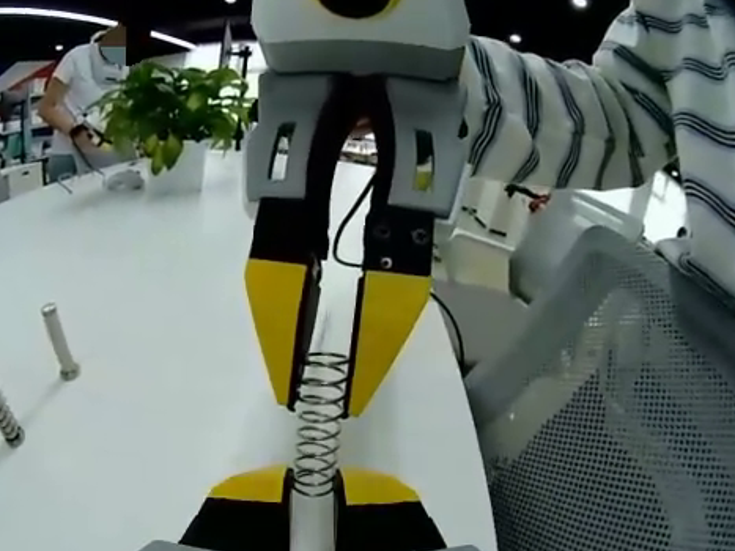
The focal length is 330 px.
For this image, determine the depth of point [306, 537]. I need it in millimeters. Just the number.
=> 121
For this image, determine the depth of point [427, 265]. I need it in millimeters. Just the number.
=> 106
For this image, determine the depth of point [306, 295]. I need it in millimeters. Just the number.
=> 103
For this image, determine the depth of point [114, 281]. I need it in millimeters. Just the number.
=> 290
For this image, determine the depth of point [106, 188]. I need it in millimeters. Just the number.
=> 693
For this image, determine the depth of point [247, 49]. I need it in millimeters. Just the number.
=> 1713
